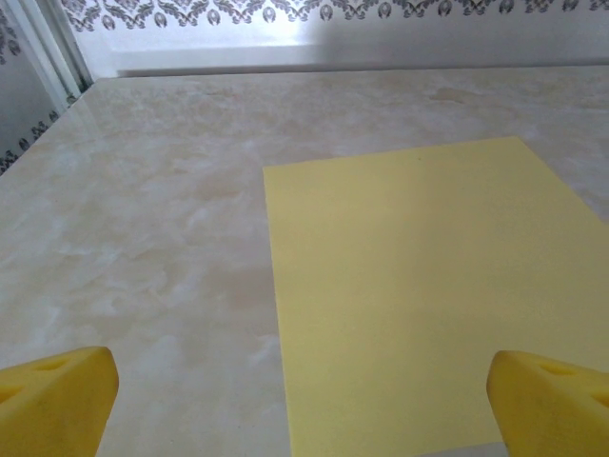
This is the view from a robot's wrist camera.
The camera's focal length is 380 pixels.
Along the approach vector, what's the offset from the TCP to the unmarked yellow paper at (x=423, y=261)? A rough figure will do.
4 inches
Is the pointing axis of your fingers within 1 inch of the unmarked yellow paper at (x=423, y=261)?
no
